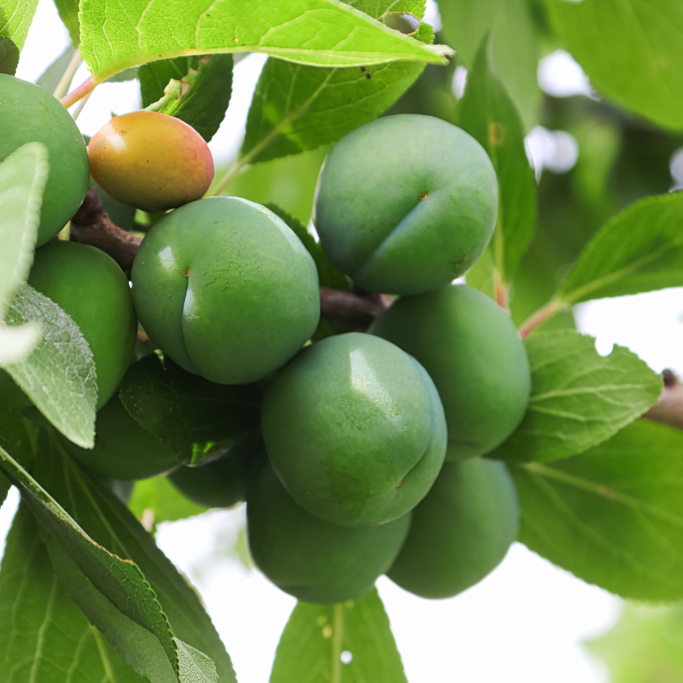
Do you know how wide the leaf with hole at (577, 397) is (centimetres)? Roughly is fine. -> 3 cm.
Give your best guess for how wide the green plum at (354, 429) is. Give it in centimetres. Roughly is fine. -> 4 cm.
Do you know how wide the yellow-orange plum at (150, 160) is (centimetres)? Roughly is fine. -> 2 cm.
The green plum at (354, 429) or the green leaf at (505, 158), which one's closer? -> The green plum.
